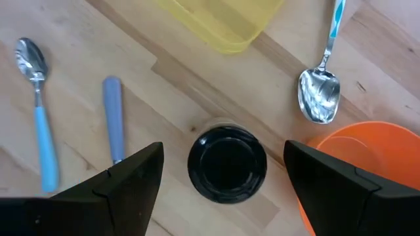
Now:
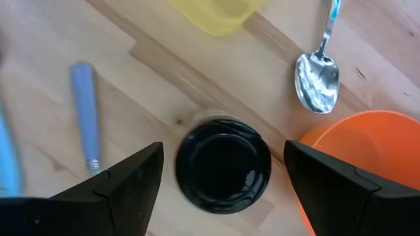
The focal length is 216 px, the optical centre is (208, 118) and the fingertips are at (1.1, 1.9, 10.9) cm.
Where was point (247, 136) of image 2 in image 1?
[246, 140]
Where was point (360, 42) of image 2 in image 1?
[360, 59]
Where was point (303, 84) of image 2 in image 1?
[305, 97]
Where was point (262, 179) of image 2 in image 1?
[258, 177]
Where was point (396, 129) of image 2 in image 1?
[393, 139]
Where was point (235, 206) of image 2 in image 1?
[236, 197]
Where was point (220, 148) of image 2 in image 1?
[224, 150]
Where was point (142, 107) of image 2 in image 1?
[161, 116]
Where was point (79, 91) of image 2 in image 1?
[109, 101]
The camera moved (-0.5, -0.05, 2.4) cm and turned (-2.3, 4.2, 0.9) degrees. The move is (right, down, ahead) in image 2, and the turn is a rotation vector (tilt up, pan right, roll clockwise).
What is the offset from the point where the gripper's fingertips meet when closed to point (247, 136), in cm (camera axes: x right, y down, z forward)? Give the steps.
In image 1: (246, 140)
Lens distortion: small
With the camera's turn undone = (246, 140) rotated by (2.3, -4.2, -0.9) degrees = (230, 131)
Parallax in x = 230 - 247 = -17 px
Pixels from centre = 230 - 208 = 22 px
Depth = (focal length · move right - pixels from centre · move ahead) / parallax = (216 · (-0.5) - 22 · 2.4) / (-17) = (-108 - 52.8) / (-17) = -160.8 / (-17) = 9.5 cm
Right of the camera = (x - centre x) · depth / focal length = (247 - 208) · 9.5 / 216 = 1.7 cm
Down from the camera = (y - centre y) · depth / focal length = (136 - 118) · 9.5 / 216 = 0.8 cm
Offset = (right, down, depth) - fingertips = (1.7, 0.8, 9.5) - (1.1, 1.9, 10.9) = (0.6, -1.1, -1.4) cm
Would the fingertips close on that exact spot? maybe
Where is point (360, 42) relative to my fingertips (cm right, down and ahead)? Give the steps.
In image 1: (360, 59)
Lens distortion: small
With the camera's turn undone = (360, 59) rotated by (2.3, -4.2, -0.9) degrees = (338, 50)
Parallax in x = 338 - 360 = -22 px
Pixels from centre = 338 - 208 = 130 px
Depth = (focal length · move right - pixels from centre · move ahead) / parallax = (216 · (-0.5) - 130 · 2.4) / (-22) = (-108 - 312) / (-22) = -420 / (-22) = 19.1 cm
Right of the camera ≈ 13.7 cm
Down from the camera ≈ -6.8 cm
Offset = (right, down, depth) - fingertips = (13.7, -6.8, 19.1) - (1.1, 1.9, 10.9) = (12.6, -8.7, 8.2) cm
Would the fingertips close on that exact spot? no
